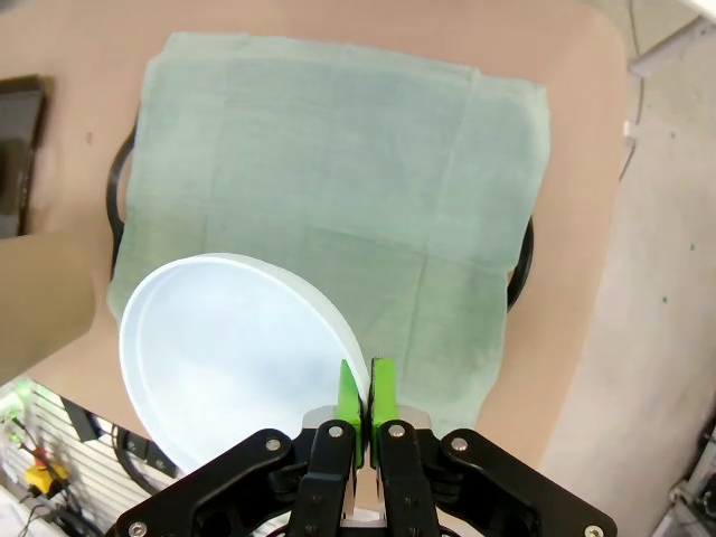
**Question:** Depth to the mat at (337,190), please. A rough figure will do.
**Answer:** Around 37 cm.

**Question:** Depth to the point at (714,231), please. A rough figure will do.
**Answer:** Around 113 cm.

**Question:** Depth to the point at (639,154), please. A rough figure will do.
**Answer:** Around 114 cm.

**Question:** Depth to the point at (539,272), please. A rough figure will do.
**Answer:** Around 36 cm.

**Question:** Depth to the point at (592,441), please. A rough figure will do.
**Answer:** Around 128 cm.

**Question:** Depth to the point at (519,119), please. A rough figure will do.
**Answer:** Around 32 cm.

